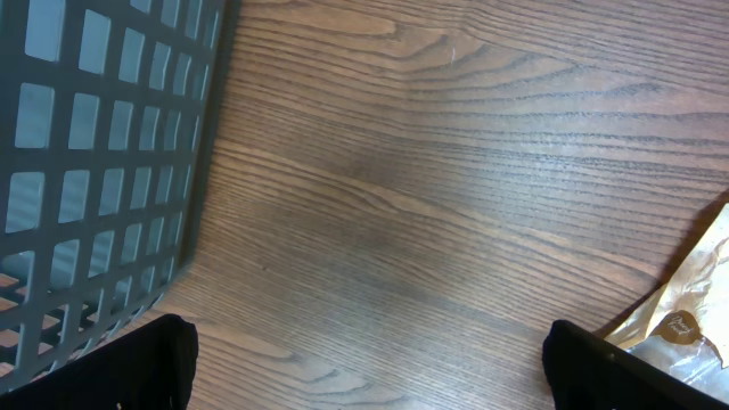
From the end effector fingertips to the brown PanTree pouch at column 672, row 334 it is 25.3 cm.
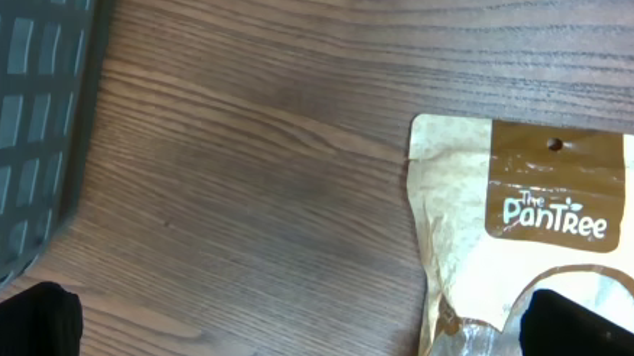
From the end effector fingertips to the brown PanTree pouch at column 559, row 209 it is 20.7 cm.
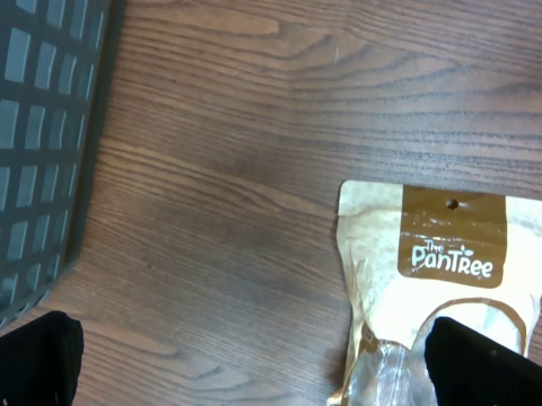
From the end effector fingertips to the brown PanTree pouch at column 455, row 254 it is 20.7 cm.
